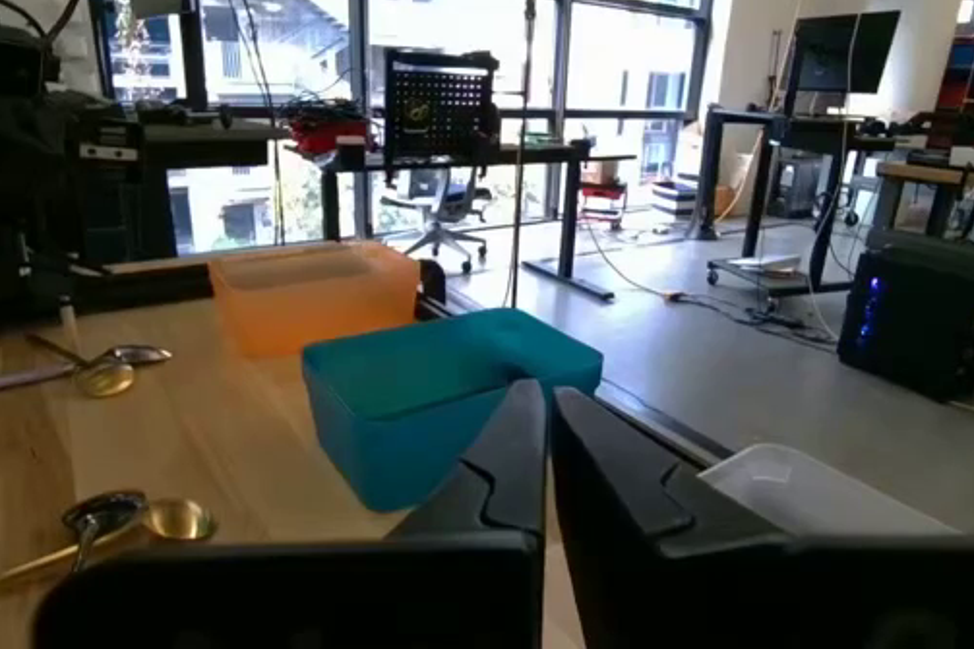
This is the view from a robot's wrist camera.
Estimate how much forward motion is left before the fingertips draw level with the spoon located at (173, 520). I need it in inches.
7.3

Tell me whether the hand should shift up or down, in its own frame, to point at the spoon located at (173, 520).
down

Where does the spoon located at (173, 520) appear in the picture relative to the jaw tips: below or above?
below

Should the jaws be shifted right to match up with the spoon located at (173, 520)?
no

